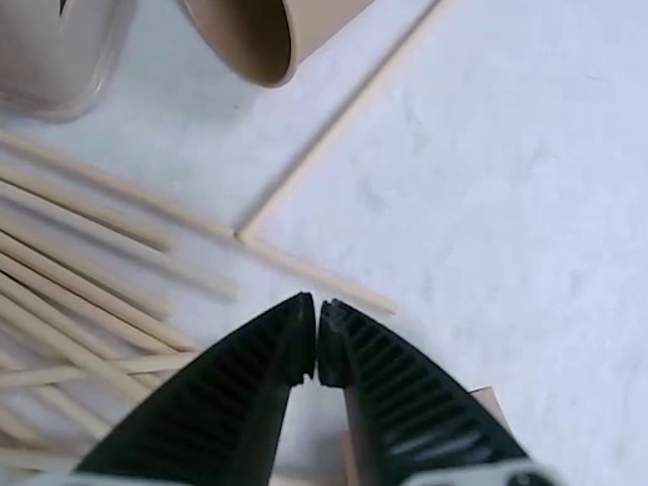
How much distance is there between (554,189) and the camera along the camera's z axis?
239mm

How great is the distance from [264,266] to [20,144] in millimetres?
99

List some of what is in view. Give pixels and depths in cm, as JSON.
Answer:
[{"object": "chopsticks", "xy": [56, 270], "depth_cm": 20.5}]

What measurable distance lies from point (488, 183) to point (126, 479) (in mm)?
193

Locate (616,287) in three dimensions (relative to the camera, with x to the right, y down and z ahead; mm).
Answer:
(123, 19, 232)

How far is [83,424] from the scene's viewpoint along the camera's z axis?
0.197 metres

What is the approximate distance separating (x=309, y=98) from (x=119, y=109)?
0.075 m

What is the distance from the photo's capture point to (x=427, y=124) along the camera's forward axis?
24.0 cm

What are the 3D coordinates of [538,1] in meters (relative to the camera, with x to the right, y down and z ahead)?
(0.101, -0.113, 0.261)

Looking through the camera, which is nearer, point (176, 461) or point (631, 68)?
point (176, 461)

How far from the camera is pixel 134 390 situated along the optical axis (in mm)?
201

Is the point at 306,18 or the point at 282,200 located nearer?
the point at 306,18

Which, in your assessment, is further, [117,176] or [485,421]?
[117,176]

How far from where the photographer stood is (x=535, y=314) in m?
0.225

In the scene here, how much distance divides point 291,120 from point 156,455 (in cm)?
16.8

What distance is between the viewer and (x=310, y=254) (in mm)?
221

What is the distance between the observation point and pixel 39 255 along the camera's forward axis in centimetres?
20.6

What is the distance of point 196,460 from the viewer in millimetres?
86
